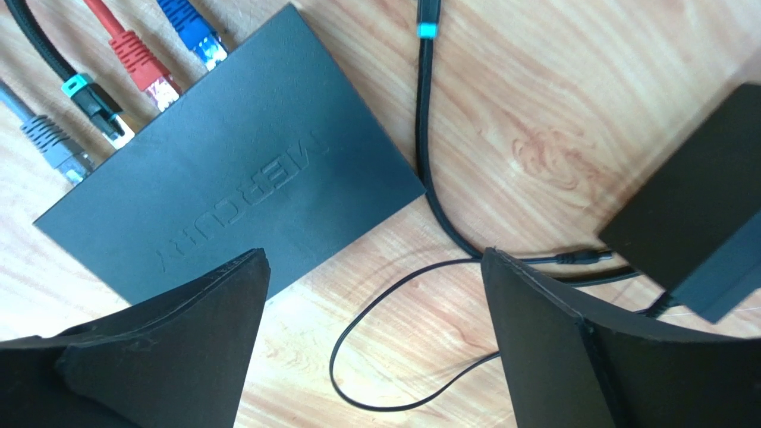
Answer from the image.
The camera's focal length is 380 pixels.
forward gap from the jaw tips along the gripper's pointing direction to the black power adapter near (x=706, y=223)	3cm
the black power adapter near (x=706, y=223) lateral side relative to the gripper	right
